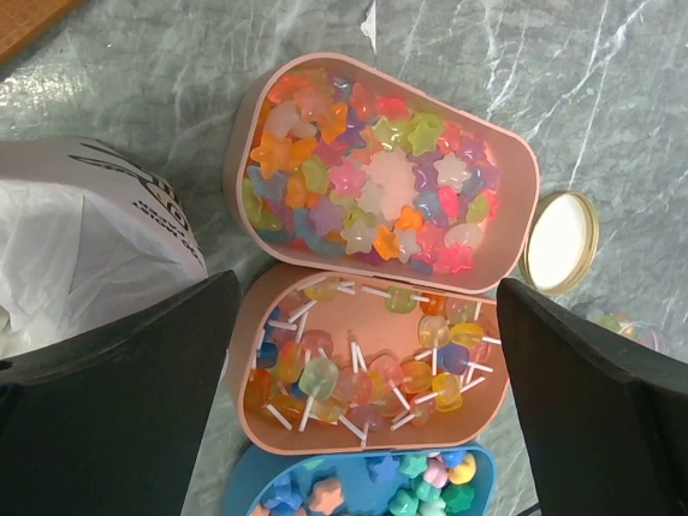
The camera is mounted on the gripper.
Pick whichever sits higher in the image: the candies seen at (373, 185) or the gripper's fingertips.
The candies seen at (373, 185)
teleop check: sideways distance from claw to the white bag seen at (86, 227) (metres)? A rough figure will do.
Left: 0.07 m
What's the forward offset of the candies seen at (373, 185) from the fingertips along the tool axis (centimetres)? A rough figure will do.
Approx. 11 cm
